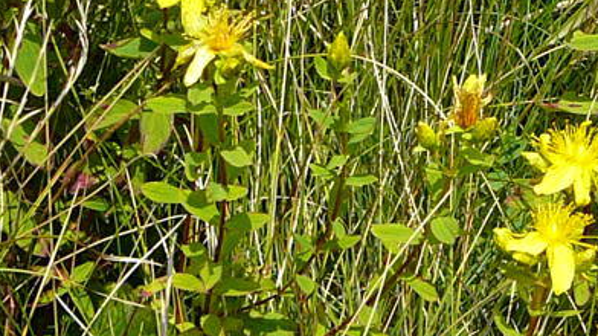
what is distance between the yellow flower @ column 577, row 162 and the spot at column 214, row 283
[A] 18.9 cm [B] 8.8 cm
B
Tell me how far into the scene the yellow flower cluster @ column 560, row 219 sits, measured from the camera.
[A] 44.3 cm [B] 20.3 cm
A
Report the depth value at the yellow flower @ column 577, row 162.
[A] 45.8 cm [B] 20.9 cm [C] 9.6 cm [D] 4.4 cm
A
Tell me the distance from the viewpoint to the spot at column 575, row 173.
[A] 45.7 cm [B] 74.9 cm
A
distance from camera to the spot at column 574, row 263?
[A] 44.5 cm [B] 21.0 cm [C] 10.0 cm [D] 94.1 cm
A
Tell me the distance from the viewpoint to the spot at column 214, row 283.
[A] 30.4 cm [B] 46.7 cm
B
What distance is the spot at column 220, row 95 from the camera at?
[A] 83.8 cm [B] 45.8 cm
B
